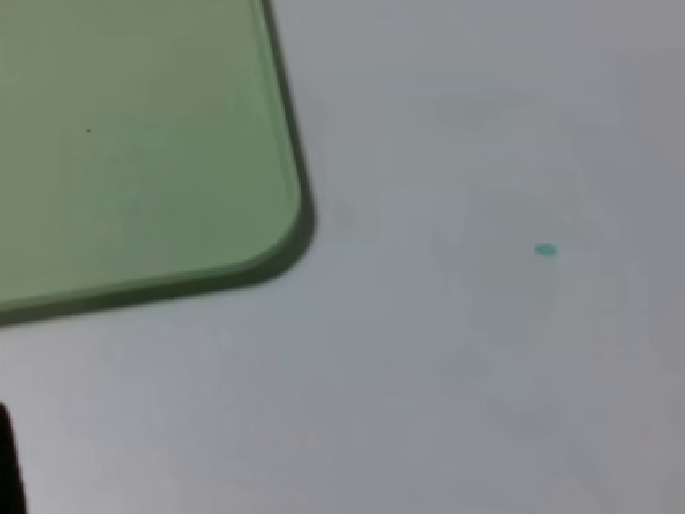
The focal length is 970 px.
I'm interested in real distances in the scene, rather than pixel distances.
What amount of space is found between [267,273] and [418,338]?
0.221 ft

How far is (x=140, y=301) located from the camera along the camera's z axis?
0.40 metres

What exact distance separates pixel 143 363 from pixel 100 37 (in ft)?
0.55

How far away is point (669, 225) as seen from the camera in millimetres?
416

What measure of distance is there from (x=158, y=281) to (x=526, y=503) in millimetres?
167

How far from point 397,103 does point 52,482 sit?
361 mm

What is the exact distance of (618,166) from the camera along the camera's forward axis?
1.415 ft

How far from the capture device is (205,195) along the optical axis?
41.9 cm

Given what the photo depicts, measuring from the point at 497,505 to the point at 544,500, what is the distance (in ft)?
0.06

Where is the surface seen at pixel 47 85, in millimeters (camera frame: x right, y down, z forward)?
(-132, -77, 446)

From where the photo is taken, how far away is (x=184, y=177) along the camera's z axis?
42.3 cm

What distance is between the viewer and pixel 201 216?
41.4 cm

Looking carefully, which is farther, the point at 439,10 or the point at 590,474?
the point at 439,10

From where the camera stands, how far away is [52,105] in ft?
1.45

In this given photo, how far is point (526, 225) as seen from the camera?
1.364 feet

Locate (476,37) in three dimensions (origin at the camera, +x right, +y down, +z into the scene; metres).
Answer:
(0.065, -0.107, 0.469)

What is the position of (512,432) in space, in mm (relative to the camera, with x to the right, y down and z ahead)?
(64, 67, 370)

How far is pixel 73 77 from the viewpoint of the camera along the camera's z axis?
0.45 m

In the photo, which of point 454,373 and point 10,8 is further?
point 10,8

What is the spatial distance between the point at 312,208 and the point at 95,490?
308 millimetres

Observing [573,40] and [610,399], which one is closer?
[610,399]
